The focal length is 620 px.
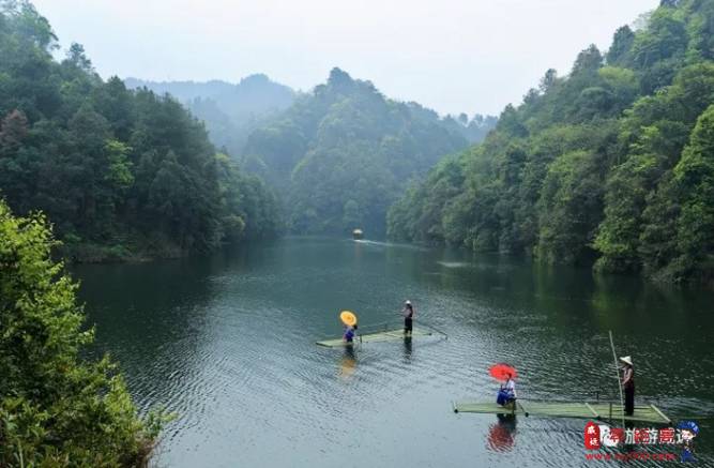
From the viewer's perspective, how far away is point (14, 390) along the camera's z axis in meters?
13.4

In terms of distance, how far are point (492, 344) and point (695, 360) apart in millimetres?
9717

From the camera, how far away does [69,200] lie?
68250 mm

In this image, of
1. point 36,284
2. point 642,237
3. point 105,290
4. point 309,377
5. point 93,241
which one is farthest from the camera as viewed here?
point 93,241

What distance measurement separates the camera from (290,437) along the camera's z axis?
804 inches

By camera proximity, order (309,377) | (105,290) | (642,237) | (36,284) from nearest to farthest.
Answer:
(36,284)
(309,377)
(105,290)
(642,237)

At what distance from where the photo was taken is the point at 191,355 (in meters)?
30.9

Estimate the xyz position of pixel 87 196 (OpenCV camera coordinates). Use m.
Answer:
(-31.59, -4.39, 72.88)

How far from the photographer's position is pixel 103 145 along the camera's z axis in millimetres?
73250

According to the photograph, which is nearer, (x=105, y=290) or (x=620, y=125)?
(x=105, y=290)

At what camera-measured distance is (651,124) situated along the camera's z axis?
224 ft

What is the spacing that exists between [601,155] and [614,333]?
4454 cm

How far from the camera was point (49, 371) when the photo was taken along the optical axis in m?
13.9

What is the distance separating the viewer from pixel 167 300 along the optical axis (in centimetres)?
4659

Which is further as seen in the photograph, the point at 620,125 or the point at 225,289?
the point at 620,125

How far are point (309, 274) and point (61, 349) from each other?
53.3 m

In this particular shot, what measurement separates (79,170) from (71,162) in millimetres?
1461

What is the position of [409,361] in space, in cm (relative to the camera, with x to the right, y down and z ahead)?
(257, 624, 3047)

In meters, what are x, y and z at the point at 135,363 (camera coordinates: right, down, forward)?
(-10.14, 5.93, 28.47)

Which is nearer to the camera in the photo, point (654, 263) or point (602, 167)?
point (654, 263)

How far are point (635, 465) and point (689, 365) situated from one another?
12.8 meters

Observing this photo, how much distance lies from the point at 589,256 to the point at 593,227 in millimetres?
4178

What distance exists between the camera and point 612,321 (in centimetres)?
3981
